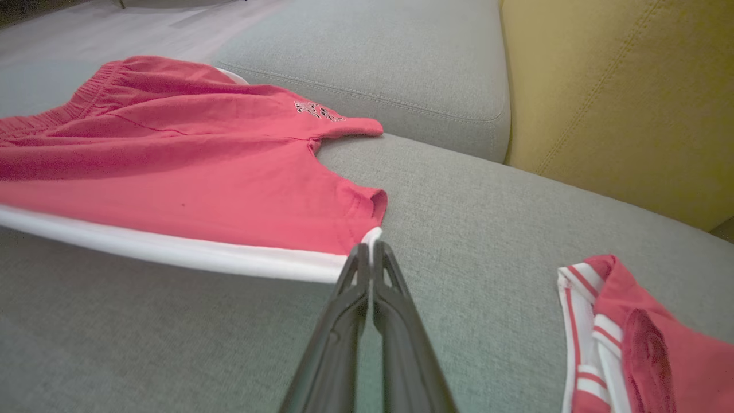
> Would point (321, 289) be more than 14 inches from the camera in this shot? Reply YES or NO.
NO
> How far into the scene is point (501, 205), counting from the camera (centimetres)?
Depth: 26 centimetres.
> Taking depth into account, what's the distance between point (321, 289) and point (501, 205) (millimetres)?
180 millimetres
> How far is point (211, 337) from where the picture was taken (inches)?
It's about 6 inches away.
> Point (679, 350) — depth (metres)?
Maybe 0.13 metres.
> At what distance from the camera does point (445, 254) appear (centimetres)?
Point (445, 254) sits about 21 centimetres away.
